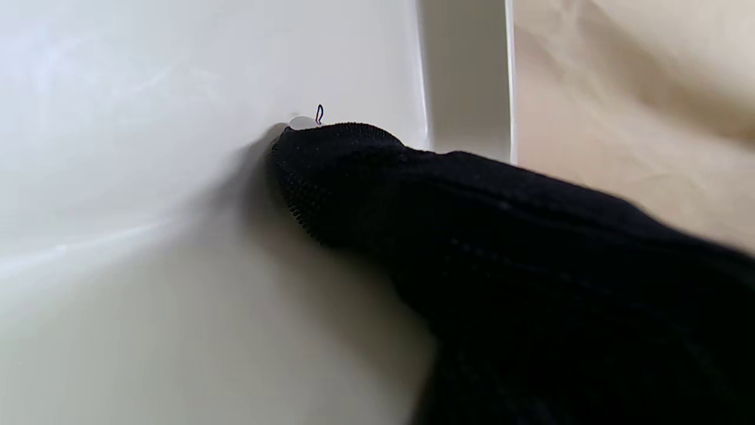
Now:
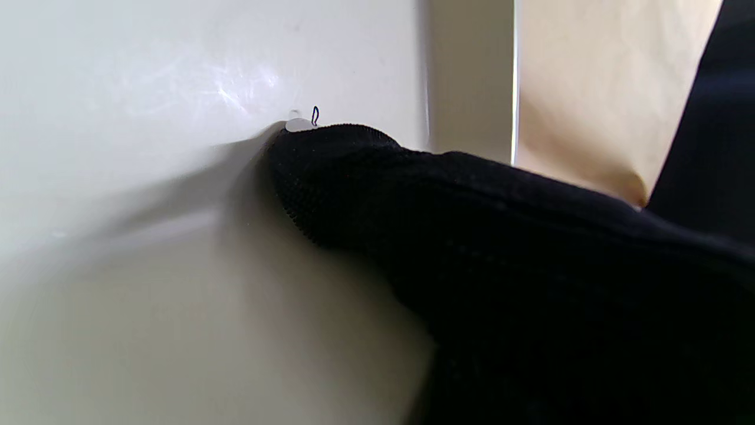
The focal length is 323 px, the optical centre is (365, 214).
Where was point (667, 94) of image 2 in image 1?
out of view
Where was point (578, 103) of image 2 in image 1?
[709, 42]
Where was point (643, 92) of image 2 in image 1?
out of view
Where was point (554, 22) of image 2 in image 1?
out of view
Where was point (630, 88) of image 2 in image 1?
out of view
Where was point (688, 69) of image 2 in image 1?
out of view
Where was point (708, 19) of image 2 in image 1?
out of view
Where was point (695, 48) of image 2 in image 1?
out of view
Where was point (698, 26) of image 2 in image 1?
out of view
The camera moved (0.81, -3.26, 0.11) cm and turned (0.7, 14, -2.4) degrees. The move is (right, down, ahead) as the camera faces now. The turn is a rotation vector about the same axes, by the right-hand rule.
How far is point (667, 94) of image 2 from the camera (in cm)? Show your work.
In image 1: out of view, so can't triangulate
Depth ≈ 69.0 cm
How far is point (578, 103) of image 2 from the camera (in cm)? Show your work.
In image 1: (709, 42)
Lens distortion: too large to triangulate
Depth ≈ 65.3 cm
